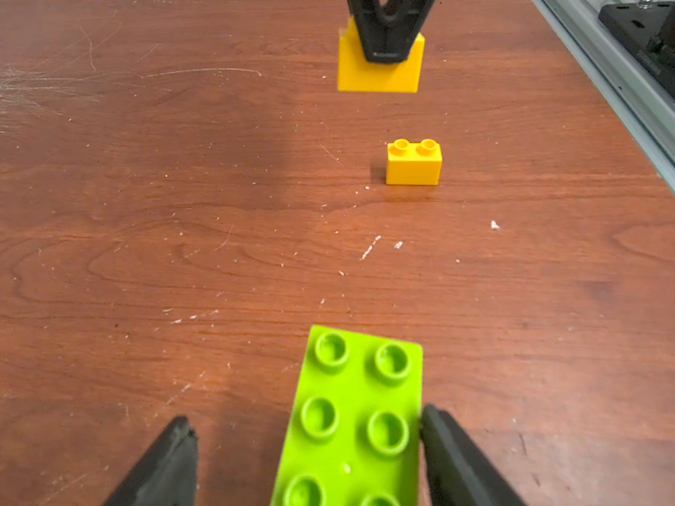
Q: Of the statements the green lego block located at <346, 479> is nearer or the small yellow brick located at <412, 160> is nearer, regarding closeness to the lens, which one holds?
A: the green lego block is nearer
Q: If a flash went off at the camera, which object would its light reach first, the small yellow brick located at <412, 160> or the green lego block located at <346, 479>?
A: the green lego block
